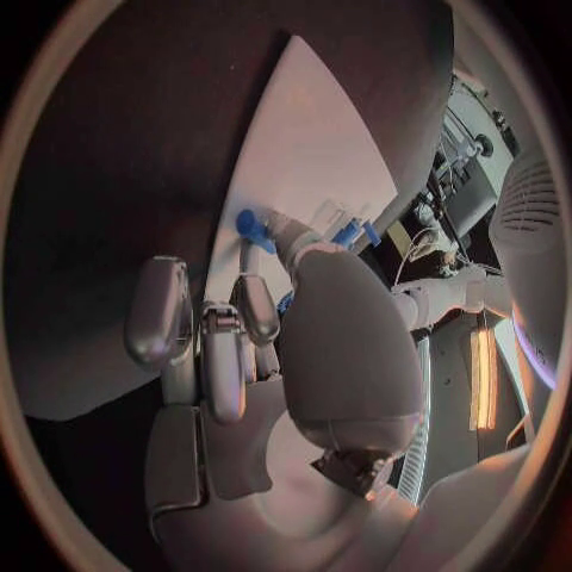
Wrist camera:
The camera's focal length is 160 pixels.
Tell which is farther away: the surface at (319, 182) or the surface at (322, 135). The farther one is the surface at (319, 182).
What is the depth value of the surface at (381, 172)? I'd say 16.5 cm.
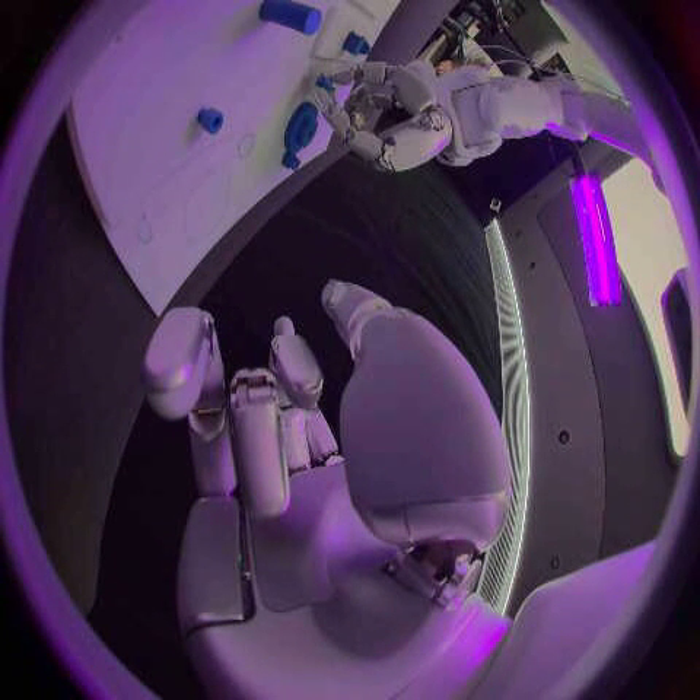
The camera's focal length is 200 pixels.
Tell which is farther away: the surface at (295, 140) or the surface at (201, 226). The farther one is the surface at (295, 140).
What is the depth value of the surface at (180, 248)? I'd say 14.0 cm.
